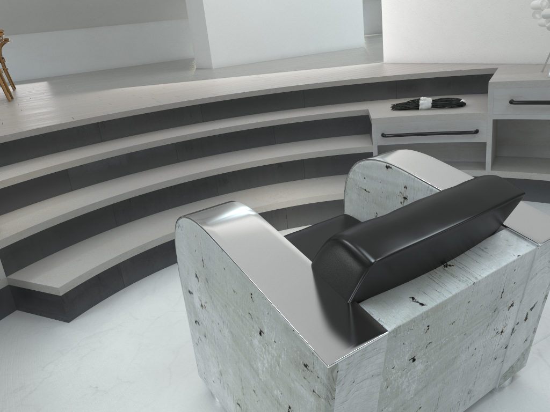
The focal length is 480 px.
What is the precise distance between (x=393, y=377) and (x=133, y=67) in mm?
9936

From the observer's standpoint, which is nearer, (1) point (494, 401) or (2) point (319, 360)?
(2) point (319, 360)

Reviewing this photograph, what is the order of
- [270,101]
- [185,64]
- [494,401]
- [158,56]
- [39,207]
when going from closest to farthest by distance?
1. [494,401]
2. [39,207]
3. [270,101]
4. [185,64]
5. [158,56]

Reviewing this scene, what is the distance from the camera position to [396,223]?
952 mm

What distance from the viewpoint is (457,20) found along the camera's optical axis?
368cm

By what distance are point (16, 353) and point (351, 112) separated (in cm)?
240

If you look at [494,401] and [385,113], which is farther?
[385,113]

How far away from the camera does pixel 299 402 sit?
38.2 inches

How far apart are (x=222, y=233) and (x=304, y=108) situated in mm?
2578

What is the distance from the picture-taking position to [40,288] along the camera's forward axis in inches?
81.4

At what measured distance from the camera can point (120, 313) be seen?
6.86ft

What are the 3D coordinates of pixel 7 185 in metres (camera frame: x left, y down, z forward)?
(1.39, -0.03, 2.48)

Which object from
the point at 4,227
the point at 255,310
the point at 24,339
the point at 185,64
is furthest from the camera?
the point at 185,64

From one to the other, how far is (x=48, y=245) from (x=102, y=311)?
485 millimetres

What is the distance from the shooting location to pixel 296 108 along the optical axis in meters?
3.61

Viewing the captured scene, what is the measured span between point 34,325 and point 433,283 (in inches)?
69.9

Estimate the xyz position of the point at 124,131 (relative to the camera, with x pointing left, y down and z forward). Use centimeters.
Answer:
(103, -41, 324)

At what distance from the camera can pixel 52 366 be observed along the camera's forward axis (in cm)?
178

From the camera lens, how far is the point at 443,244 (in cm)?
99

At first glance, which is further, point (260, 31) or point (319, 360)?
point (260, 31)

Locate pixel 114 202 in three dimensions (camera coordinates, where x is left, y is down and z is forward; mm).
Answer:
(869, 58, 2580)

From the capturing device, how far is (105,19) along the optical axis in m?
10.3

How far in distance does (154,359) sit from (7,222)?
115cm
